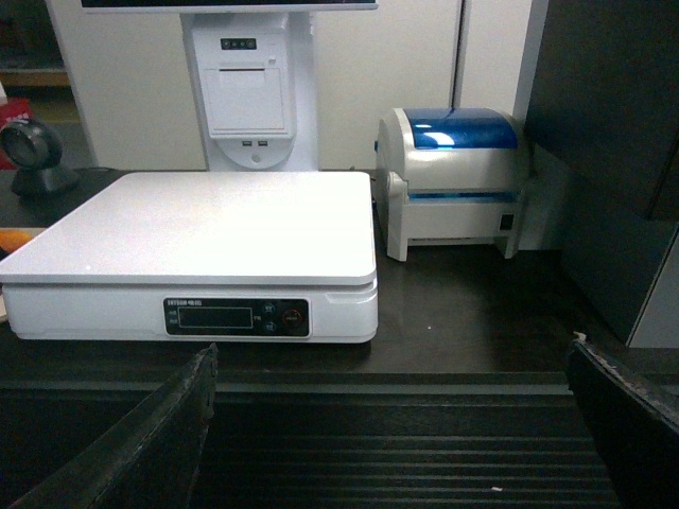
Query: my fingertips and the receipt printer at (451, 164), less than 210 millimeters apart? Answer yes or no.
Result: No
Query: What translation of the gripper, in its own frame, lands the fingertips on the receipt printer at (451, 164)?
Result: 104 millimeters to the right; 80 millimeters down; 417 millimeters forward
